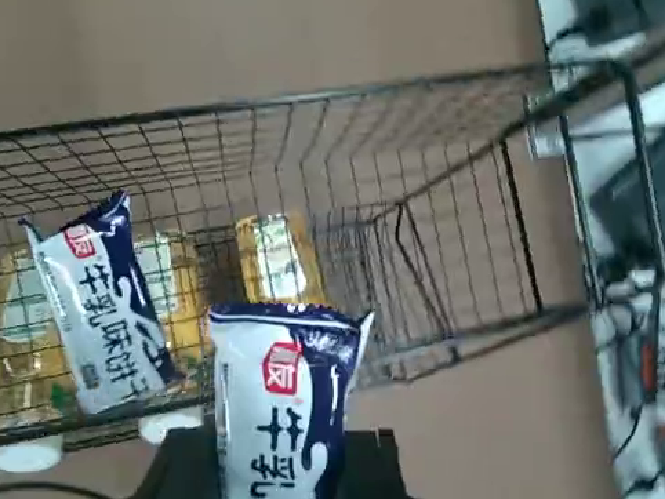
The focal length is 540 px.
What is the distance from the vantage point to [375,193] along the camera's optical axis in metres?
0.642

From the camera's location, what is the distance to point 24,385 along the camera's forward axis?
334 millimetres

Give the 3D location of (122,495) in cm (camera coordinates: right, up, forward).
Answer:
(-23.0, -26.9, 55.6)

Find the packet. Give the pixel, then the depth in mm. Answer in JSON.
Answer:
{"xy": [280, 433], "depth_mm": 115}

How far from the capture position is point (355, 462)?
117 millimetres

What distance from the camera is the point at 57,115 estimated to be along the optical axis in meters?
0.585

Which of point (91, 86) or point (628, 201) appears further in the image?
point (628, 201)

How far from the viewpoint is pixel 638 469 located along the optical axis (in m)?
0.663

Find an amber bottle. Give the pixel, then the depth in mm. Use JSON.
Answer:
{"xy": [275, 261], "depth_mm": 403}

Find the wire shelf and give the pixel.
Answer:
(425, 212)

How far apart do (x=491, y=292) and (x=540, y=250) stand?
8.5 cm

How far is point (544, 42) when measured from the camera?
2.299 feet

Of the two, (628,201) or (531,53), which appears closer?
(628,201)

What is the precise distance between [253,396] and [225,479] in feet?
0.067

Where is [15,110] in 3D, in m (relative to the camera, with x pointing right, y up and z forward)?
(-0.344, 0.150, 0.577)

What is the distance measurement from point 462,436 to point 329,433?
0.572 m

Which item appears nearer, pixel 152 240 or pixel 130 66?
pixel 152 240

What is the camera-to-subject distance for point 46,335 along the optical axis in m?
0.351

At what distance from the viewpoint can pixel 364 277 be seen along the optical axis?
631 millimetres

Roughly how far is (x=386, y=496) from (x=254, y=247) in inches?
12.53
